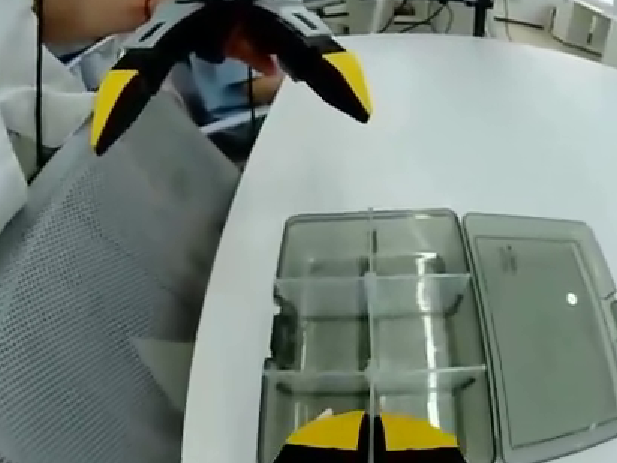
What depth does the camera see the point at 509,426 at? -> 11.5cm
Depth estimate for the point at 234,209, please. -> 30.9cm
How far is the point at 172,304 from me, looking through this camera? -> 25.1cm
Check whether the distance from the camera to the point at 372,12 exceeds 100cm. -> Yes
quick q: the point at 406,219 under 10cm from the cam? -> No
